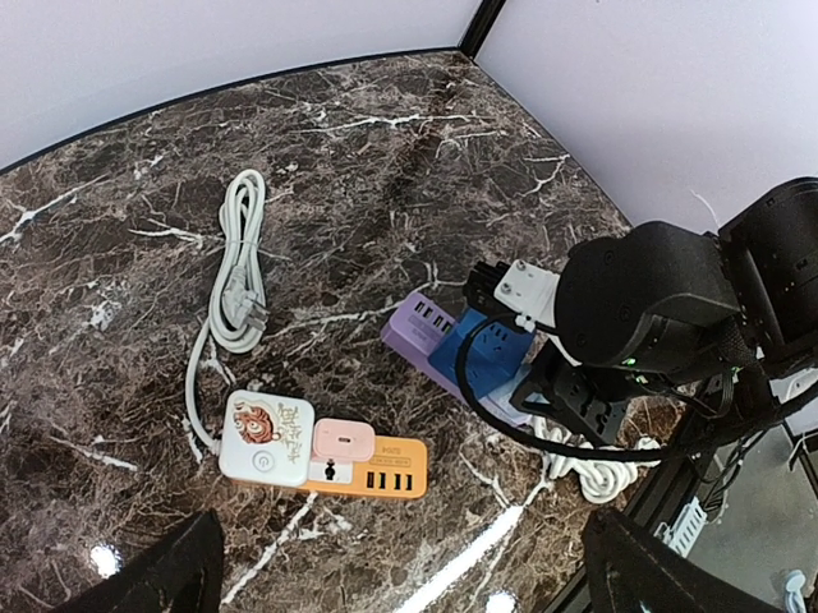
<question>Which way is the blue block, left or right of the gripper jaws?</question>
<answer>Right</answer>
<question>How far should the end effector advance along its axis to be level with the blue block?</question>
<answer>25.1 centimeters</answer>
